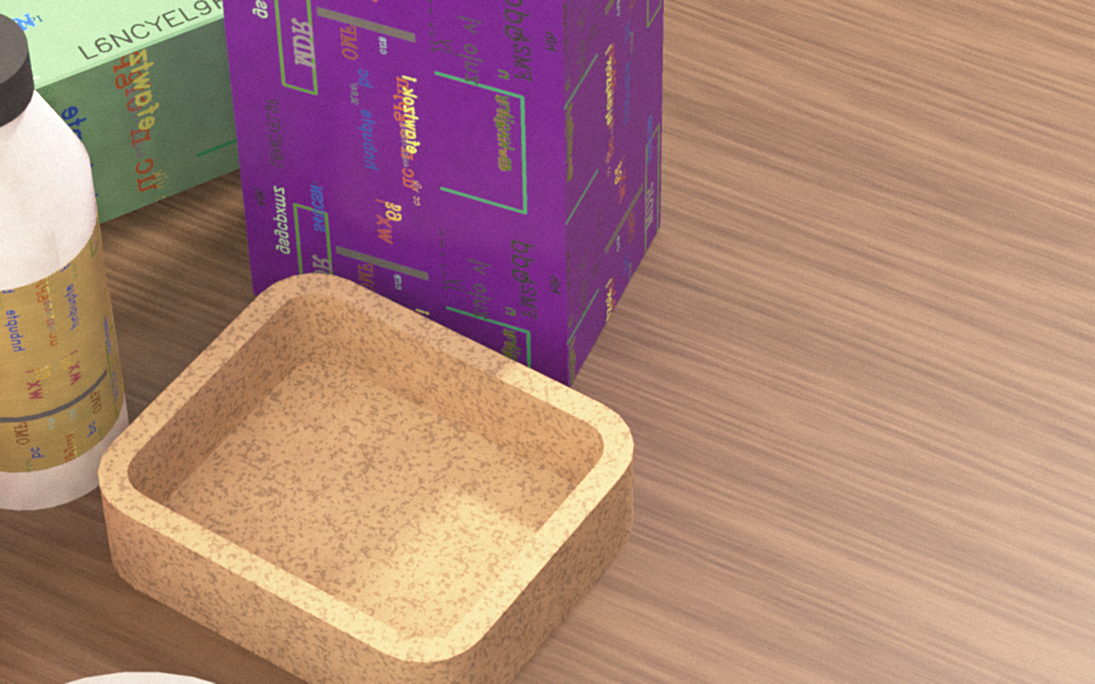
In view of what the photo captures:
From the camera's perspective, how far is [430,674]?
856 millimetres

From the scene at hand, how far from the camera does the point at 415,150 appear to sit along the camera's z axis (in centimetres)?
90.7

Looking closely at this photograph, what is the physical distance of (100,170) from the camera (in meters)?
0.98

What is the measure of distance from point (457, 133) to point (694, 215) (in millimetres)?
119

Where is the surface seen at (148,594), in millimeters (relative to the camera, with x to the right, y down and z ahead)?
(-101, 64, 905)

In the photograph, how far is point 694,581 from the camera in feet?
2.97

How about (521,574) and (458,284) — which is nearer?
(521,574)

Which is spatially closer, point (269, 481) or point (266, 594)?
point (266, 594)

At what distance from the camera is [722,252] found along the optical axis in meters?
0.98

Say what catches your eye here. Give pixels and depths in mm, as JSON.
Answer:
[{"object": "tray", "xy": [368, 493], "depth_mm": 923}]

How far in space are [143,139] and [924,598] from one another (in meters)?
0.25

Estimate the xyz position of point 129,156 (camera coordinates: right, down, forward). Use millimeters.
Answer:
(-115, -51, 983)

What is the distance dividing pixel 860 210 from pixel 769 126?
0.137 ft

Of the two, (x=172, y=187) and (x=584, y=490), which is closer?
(x=584, y=490)

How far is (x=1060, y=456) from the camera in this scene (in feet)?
3.06

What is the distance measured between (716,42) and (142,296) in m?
0.19

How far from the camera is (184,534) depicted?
2.888ft

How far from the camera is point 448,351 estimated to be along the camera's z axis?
3.020ft
